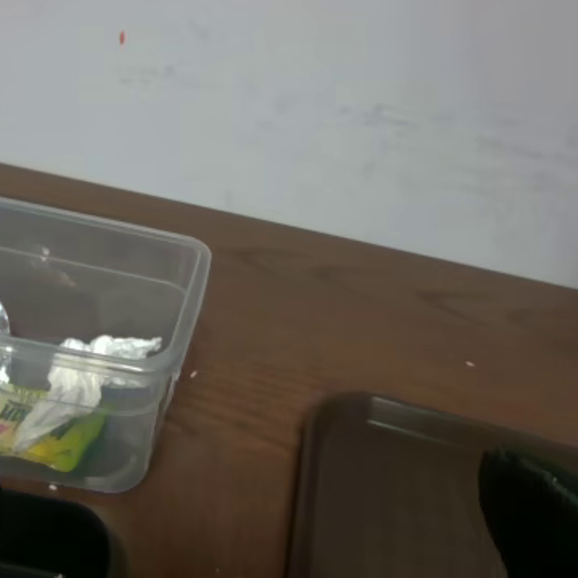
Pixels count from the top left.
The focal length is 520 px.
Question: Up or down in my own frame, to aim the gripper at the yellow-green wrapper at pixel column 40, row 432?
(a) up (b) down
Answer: b

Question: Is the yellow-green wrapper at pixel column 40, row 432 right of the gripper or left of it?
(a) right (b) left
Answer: b

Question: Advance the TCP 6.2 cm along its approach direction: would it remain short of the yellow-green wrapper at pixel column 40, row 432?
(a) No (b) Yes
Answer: b

